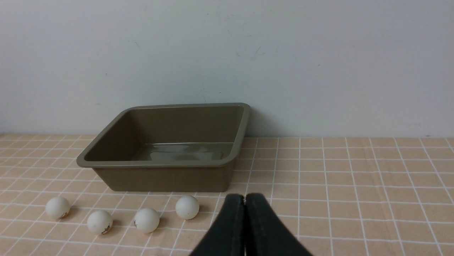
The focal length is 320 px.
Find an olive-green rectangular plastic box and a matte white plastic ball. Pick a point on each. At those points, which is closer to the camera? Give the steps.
Olive-green rectangular plastic box: at (166, 148), depth ≈ 75.4 cm
Matte white plastic ball: at (188, 206), depth ≈ 53.4 cm
Depths: 53.4 < 75.4
Closer to the camera: matte white plastic ball
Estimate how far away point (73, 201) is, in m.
0.635
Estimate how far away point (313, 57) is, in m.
0.626
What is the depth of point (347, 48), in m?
0.602
